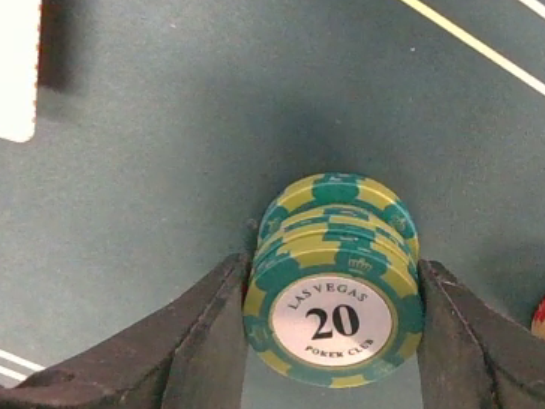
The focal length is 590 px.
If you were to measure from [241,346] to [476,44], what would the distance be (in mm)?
82

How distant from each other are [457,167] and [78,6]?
9.1 centimetres

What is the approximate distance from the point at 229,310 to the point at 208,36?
5.8cm

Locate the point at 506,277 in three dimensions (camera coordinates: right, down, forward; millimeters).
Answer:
(63, 20, 153)

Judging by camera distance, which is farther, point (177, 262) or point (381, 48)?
point (177, 262)

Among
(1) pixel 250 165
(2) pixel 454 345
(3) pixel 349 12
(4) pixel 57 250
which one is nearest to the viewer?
(2) pixel 454 345

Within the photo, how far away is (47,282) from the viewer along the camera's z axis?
0.172 metres

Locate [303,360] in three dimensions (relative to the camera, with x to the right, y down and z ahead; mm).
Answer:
(7, 35, 133)

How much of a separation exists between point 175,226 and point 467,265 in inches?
3.03

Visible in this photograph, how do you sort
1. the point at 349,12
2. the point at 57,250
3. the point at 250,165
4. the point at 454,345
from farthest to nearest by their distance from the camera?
the point at 57,250 > the point at 250,165 > the point at 349,12 > the point at 454,345

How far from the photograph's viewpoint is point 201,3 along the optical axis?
0.124m

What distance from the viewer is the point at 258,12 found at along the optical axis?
124mm

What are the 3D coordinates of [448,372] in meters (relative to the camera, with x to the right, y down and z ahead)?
(0.030, 0.028, 0.097)

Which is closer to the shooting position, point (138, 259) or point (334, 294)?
point (334, 294)

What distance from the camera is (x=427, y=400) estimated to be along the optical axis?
4.72 inches

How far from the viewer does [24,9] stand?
11.1 cm

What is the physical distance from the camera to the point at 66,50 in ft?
0.438

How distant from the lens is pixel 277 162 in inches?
5.59

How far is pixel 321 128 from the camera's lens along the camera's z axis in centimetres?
13.6

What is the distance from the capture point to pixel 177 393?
0.079 m

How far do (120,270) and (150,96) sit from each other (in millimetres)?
53

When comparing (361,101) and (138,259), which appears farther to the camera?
(138,259)
